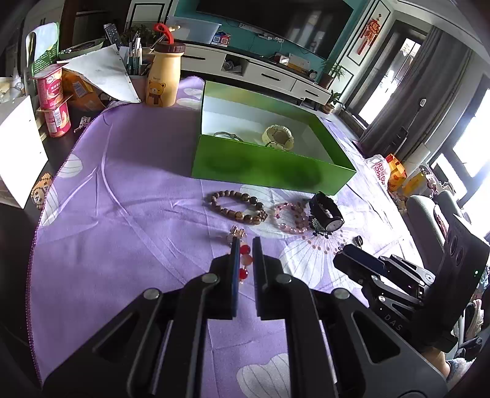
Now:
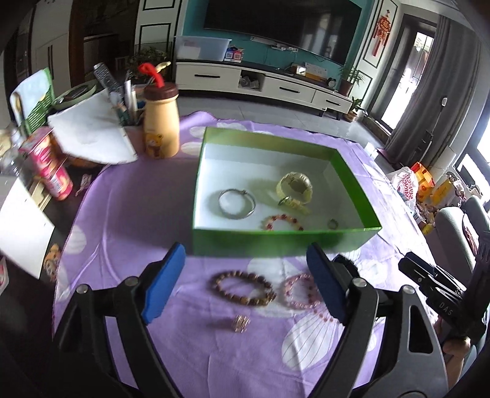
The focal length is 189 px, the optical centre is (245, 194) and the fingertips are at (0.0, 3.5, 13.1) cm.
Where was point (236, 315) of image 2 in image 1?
[232, 227]
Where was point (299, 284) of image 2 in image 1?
[286, 212]
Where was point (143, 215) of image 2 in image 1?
[143, 145]
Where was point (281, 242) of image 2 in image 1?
[269, 173]
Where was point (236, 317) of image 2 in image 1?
[233, 228]
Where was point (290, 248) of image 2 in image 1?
[276, 180]
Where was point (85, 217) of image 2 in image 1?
[84, 146]
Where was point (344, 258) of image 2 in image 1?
[324, 195]
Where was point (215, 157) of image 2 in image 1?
[210, 110]
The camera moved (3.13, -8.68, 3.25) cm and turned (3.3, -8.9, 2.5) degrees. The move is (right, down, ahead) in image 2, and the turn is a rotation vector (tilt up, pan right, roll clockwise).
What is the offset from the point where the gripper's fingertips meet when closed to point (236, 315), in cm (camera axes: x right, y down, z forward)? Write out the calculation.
Same point in image 1: (232, 227)
Lens distortion: too large to triangulate
Depth ≈ 18.9 cm
Right of the camera ≈ -1.1 cm
Down from the camera ≈ 14.4 cm
From the fingertips = (right, down, depth) - fingertips = (-1.1, 14.4, 18.9) - (0.0, 3.5, 13.1) = (-1.1, 10.9, 5.8) cm
Would the fingertips close on that exact spot? no
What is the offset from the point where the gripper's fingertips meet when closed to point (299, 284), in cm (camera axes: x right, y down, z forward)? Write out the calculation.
Same point in image 1: (286, 212)
Lens distortion: too large to triangulate
Depth ≈ 23.1 cm
Right of the camera ≈ 7.4 cm
Down from the camera ≈ 12.5 cm
From the fingertips = (right, down, depth) - fingertips = (7.4, 12.5, 23.1) - (0.0, 3.5, 13.1) = (7.4, 9.0, 10.0) cm
Would the fingertips close on that exact spot? no
